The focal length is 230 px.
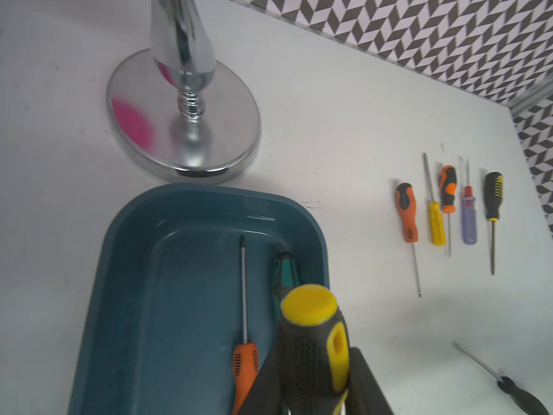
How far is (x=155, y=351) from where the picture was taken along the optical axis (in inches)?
8.09

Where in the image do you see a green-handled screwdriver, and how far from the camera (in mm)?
(284,266), 228 mm

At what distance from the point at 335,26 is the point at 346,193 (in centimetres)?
28.9

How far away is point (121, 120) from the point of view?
0.813 ft

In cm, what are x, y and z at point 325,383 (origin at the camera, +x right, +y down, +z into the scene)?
(1.6, 5.4, 7.1)

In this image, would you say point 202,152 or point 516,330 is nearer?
point 202,152

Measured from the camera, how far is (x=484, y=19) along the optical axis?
0.411 m

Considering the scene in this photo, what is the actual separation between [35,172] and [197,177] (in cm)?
13.0

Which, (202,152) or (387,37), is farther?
(387,37)

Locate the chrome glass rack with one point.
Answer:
[185,118]

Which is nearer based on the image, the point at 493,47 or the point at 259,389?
the point at 259,389

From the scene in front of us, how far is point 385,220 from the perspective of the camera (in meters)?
0.330

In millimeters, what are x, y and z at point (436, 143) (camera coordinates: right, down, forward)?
(313, -118, 428)

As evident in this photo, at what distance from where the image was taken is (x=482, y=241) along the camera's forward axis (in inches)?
15.08

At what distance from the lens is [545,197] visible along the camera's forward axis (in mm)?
514

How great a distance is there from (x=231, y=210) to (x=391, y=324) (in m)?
0.242

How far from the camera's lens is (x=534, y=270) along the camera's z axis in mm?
408

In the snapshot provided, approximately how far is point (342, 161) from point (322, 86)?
12.8 centimetres

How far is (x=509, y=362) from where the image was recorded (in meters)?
0.317

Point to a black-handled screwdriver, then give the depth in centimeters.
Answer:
(518, 390), 28.5 centimeters
